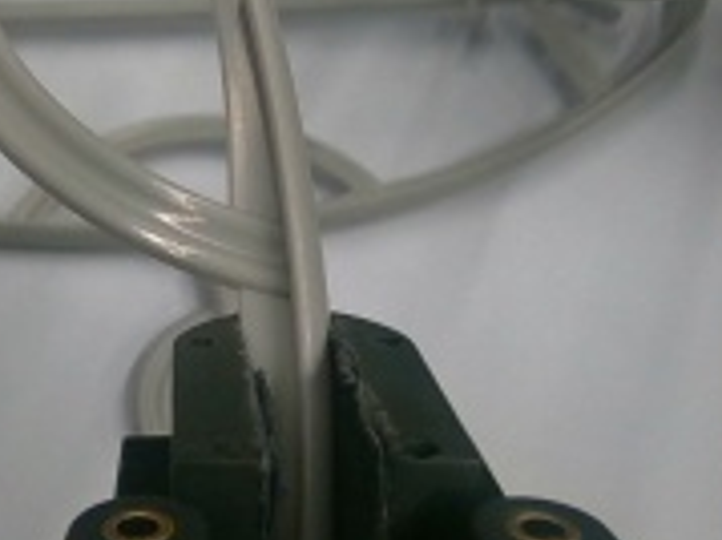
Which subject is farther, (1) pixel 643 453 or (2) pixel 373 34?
(2) pixel 373 34

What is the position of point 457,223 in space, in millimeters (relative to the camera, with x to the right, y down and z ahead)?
(32, -15, 314)

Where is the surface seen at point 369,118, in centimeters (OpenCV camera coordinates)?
(0.1, -5.4, 32.7)

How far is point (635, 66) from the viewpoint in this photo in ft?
1.21

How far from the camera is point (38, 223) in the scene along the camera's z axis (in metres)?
0.26

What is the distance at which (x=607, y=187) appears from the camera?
34.1 cm

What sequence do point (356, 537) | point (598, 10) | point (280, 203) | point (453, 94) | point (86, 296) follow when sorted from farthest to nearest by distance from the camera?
point (598, 10), point (453, 94), point (86, 296), point (280, 203), point (356, 537)

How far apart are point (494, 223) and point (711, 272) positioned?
0.08m

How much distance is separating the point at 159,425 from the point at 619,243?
0.586 ft

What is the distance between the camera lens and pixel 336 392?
9.4cm

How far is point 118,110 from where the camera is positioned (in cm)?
30.0

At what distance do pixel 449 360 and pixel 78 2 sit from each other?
7.22 inches

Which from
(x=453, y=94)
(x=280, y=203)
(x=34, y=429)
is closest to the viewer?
(x=280, y=203)

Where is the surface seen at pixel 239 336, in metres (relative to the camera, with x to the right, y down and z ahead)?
(-0.014, 0.008, 0.101)

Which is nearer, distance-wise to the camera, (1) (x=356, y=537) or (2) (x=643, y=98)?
(1) (x=356, y=537)

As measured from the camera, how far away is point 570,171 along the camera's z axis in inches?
13.41

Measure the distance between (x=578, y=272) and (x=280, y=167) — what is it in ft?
0.73

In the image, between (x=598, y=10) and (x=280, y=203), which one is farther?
(x=598, y=10)

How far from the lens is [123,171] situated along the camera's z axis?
10.1 centimetres

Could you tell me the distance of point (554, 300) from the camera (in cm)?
30.8

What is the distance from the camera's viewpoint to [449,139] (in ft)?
1.09

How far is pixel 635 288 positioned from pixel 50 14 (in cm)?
22.7

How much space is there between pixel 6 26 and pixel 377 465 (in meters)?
0.28
